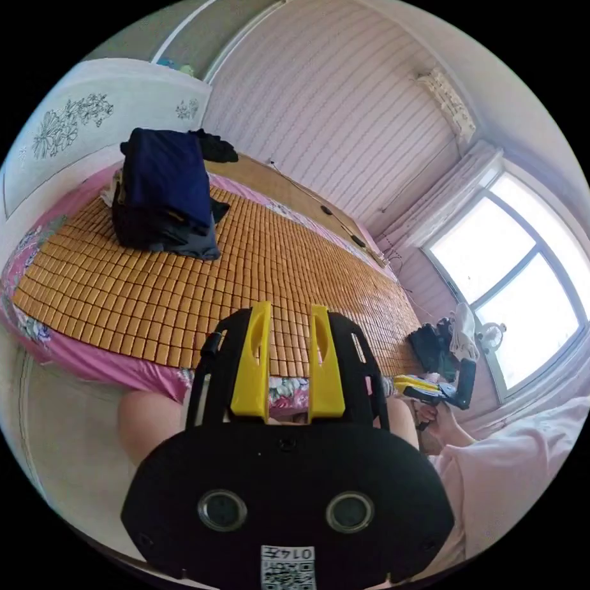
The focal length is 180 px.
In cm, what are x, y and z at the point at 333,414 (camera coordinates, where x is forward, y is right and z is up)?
(5.8, 1.5, -4.5)

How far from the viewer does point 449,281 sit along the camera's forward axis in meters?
1.72

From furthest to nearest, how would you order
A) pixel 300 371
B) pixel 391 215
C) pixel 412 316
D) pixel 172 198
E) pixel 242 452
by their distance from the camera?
1. pixel 391 215
2. pixel 412 316
3. pixel 300 371
4. pixel 172 198
5. pixel 242 452

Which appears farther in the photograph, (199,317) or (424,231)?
(424,231)

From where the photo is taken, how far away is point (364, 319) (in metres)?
0.81

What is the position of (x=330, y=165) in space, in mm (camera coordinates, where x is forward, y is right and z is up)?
(1768, 417, 1512)

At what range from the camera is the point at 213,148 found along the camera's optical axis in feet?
3.54

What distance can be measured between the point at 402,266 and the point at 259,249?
227.3cm

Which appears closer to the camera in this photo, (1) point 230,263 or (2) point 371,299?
(1) point 230,263

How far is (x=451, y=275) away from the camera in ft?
5.81

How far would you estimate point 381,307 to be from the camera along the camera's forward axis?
103.0 cm

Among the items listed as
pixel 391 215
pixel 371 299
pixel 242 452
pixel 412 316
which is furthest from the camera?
pixel 391 215

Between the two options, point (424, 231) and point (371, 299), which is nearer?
point (371, 299)

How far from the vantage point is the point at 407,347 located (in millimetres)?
936

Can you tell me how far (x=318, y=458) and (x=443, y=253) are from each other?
281.5cm

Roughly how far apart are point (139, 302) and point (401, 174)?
9.125ft

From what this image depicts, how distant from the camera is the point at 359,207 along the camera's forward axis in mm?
2203

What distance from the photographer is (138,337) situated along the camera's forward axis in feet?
0.91

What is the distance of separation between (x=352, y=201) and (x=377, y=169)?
0.55 meters

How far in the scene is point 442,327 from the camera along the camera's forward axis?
861 millimetres

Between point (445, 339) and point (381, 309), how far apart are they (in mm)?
439

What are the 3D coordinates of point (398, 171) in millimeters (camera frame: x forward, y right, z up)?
(1767, 1323, 1597)

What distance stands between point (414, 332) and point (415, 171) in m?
2.20
